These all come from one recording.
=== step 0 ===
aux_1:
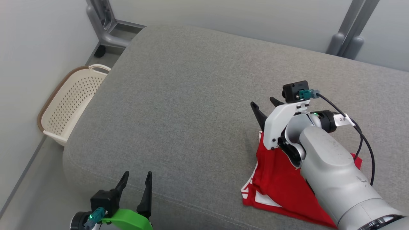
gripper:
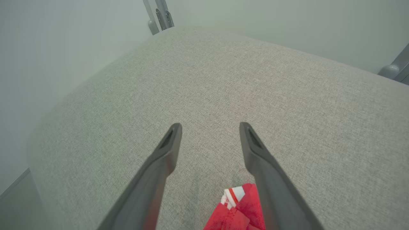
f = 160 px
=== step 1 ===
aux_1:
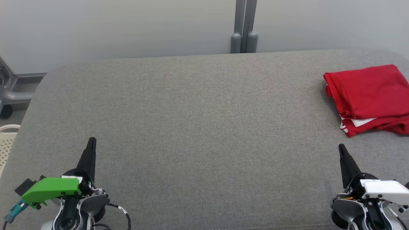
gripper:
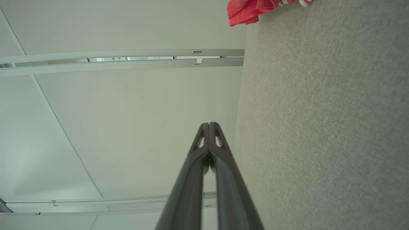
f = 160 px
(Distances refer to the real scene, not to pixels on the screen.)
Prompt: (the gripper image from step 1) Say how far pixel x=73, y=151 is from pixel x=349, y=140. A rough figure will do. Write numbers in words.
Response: one hundred twenty-four centimetres

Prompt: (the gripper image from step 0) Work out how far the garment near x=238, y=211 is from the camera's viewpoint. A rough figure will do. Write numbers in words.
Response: thirteen centimetres

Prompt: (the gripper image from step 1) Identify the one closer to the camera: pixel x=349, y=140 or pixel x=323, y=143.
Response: pixel x=349, y=140

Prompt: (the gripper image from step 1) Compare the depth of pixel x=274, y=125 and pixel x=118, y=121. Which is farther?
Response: pixel x=118, y=121

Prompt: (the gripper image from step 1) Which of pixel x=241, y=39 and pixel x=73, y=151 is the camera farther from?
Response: pixel x=73, y=151

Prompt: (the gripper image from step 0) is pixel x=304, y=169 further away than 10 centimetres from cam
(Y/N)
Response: Y

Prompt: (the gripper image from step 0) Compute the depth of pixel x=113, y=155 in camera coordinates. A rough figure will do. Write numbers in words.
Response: twenty-three centimetres

